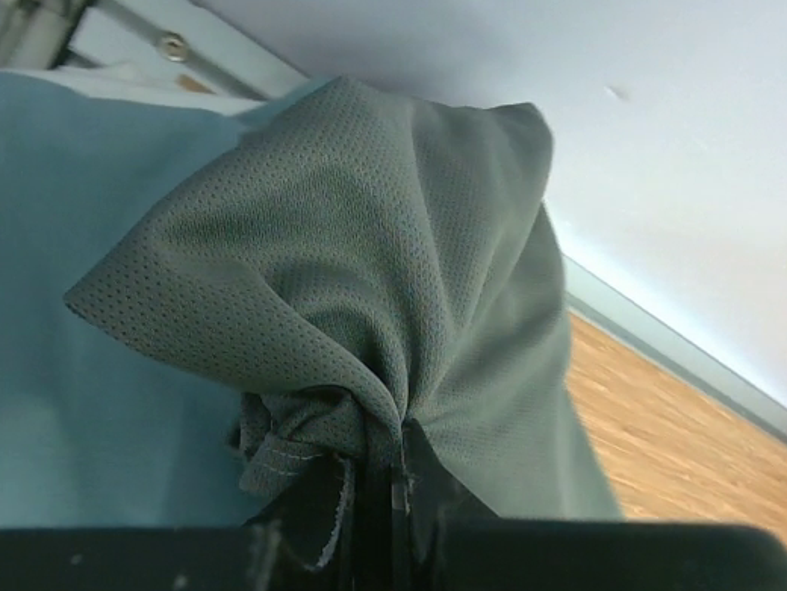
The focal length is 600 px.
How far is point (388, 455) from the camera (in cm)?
11.1
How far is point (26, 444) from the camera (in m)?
0.146
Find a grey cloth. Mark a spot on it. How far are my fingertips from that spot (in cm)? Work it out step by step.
Where the fingertips would meet: pixel (380, 423), depth: about 14.9 cm
Grey cloth: pixel (356, 270), depth: about 11.2 cm
Forward = object depth - fingertip depth = 11.2 - 14.9 = -3.7 cm
Right of the fingertips: about -0.4 cm
Down from the fingertips: about -3.3 cm
Total distance = sqrt(forward^2 + right^2 + down^2) = sqrt((-3.7)^2 + (-0.4)^2 + (-3.3)^2) = 5.0 cm
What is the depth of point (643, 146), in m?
0.257
